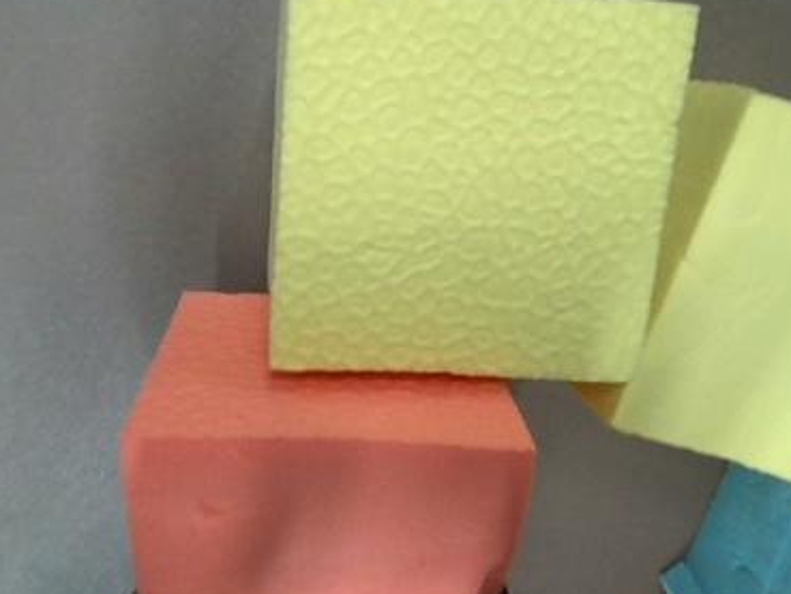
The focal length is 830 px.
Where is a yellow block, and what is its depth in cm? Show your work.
Position in the image: (476, 138)
Endpoints: (275, 169), (664, 201)
Span in pixels = sqrt((664 - 275)^2 + (201 - 169)^2) = 390 px
True span: about 5.2 cm
Depth = focal length * true span / span in pixels = 830 * 5.2 / 390 = 11.1 cm
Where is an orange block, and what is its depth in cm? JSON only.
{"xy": [324, 524], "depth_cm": 10.8}
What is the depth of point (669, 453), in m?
0.216
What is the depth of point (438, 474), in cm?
10.7
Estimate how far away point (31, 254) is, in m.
0.181
